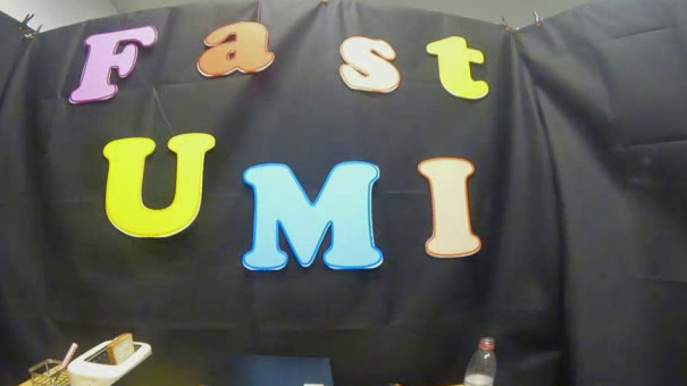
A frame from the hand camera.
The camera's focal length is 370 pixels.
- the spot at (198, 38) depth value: 1.121 m
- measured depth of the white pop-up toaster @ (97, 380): 0.464 m
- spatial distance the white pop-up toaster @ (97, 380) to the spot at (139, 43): 1.223 m
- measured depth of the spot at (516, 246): 1.007 m
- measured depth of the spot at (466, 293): 0.986 m
